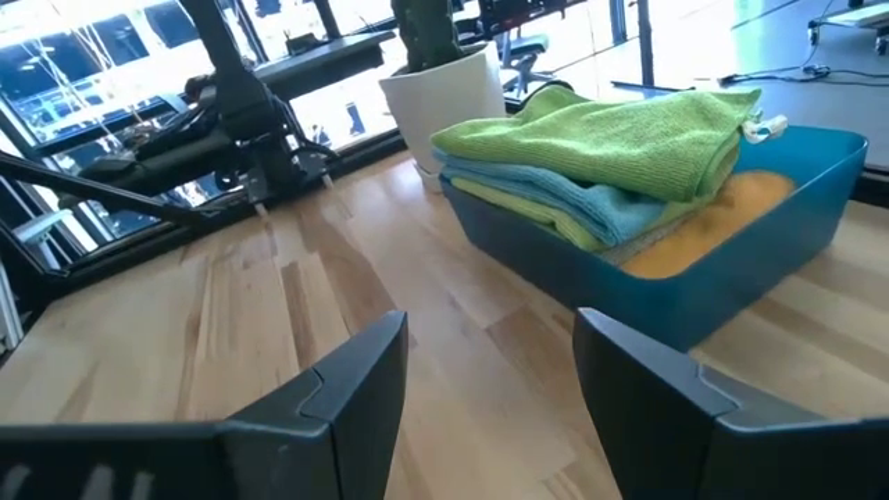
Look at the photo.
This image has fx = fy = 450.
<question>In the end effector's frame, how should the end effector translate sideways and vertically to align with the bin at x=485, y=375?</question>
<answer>Right 1.3 cm, then down 12.2 cm.</answer>
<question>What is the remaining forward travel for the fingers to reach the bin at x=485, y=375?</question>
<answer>14.9 cm.</answer>
